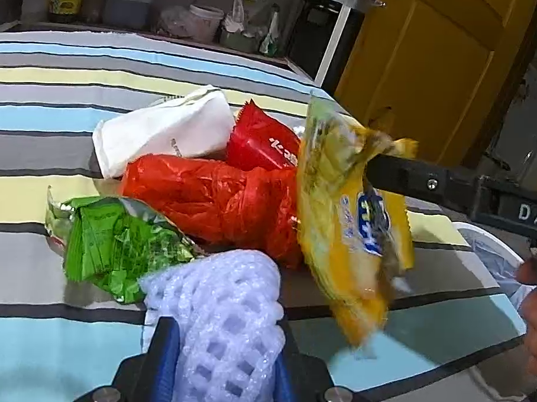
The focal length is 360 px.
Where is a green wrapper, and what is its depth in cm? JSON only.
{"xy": [118, 247], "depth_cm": 14.4}
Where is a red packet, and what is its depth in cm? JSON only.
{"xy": [264, 143], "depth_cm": 20.7}
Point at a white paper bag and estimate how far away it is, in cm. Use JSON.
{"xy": [165, 128], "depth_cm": 19.5}
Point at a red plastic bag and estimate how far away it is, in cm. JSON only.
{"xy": [219, 199], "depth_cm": 17.6}
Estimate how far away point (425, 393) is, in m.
0.15
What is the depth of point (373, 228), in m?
0.18
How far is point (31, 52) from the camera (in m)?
0.36
